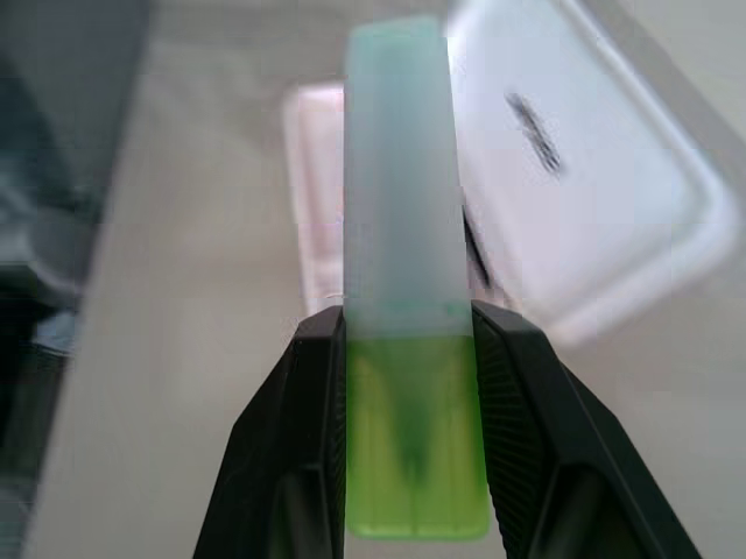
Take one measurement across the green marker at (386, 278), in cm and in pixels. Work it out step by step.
Actual size ≈ 2.5 cm
Endpoints: (344, 279), (466, 278)
Apparent size = sqrt((466 - 344)^2 + (279 - 278)^2) = 122 px
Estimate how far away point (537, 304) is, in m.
0.213
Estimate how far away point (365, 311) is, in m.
0.091
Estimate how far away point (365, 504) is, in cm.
8.4
